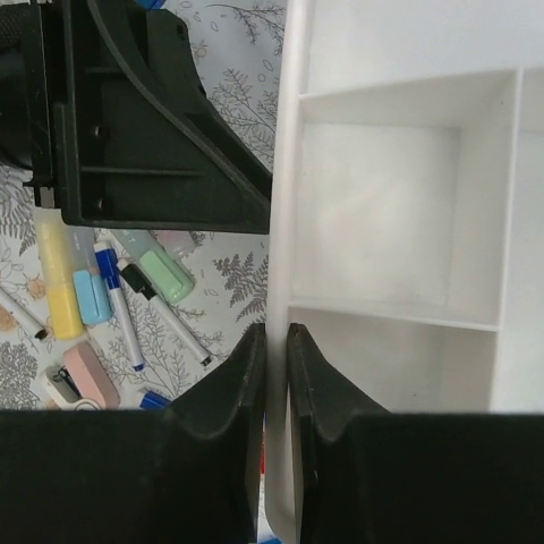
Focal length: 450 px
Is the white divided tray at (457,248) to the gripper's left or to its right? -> Right.
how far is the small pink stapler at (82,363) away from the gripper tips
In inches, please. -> 10.6 in.
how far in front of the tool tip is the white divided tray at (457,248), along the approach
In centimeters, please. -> 2.1 cm.
